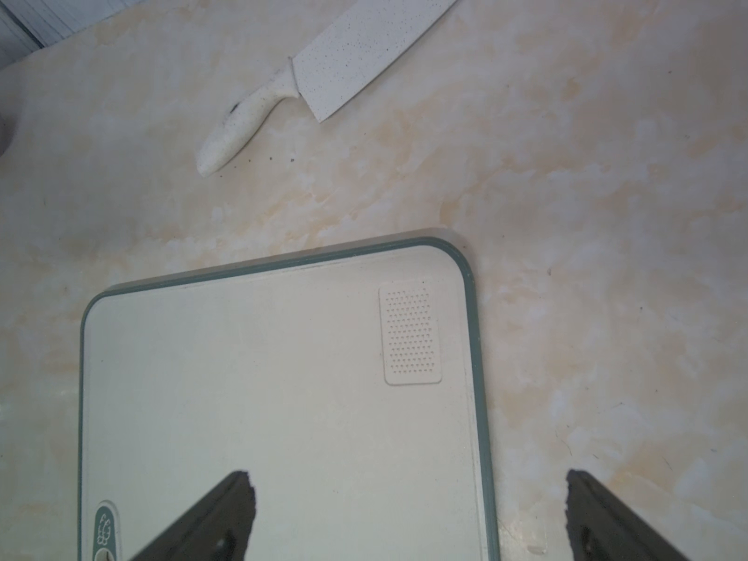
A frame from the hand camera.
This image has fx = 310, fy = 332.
> I'm trying to aim at the knife near (x=378, y=28) — tell me the sideways and up/down shift. In cm, please. Return JSON. Count right and up as positive.
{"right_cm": -3.2, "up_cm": 15.4}
> Does the TCP fall short of the cutting board near (x=298, y=369) after 19 cm along its heading? Return JSON.
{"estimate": false}
> Do we move right or left to line up with the cutting board near (x=298, y=369)? Return JSON.
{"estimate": "left"}
> If the end effector travels 45 cm straight along where it's pointed, does it stop short of the knife near (x=378, y=28)? Return JSON.
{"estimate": false}
